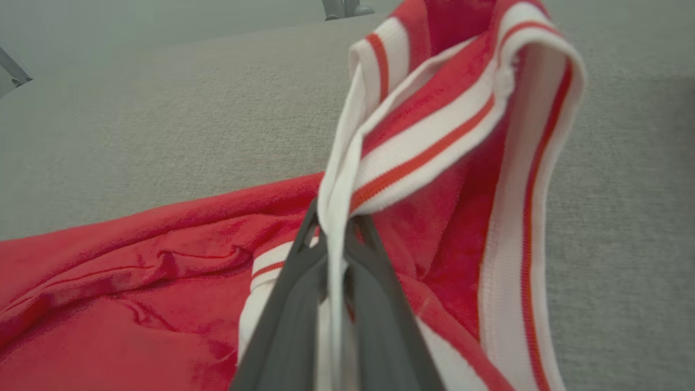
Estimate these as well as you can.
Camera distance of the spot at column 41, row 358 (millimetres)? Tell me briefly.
Depth: 160 millimetres.
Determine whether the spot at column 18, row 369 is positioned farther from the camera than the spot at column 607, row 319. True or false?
true
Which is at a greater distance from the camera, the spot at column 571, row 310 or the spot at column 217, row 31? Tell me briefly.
The spot at column 217, row 31 is more distant.
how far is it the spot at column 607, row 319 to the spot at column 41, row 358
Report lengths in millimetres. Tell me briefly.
I get 259 millimetres.
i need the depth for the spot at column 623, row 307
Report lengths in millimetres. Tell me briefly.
130 millimetres, roughly.
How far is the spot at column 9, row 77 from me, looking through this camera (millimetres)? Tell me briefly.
Its depth is about 888 millimetres.
